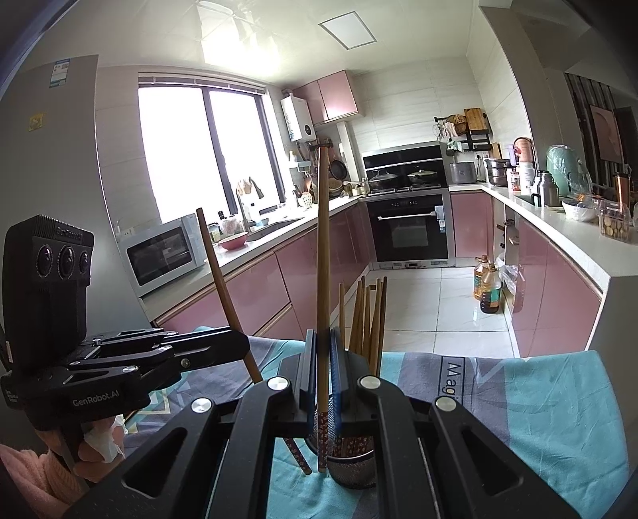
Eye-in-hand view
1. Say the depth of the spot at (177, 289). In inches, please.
Somewhere near 31in.
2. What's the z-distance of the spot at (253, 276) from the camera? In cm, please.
Roughly 110cm.
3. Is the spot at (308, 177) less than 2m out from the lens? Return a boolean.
False
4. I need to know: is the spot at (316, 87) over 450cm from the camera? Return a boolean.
False
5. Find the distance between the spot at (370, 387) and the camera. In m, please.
It's roughly 0.08m from the lens.
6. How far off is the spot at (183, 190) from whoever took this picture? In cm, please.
Close to 139cm.
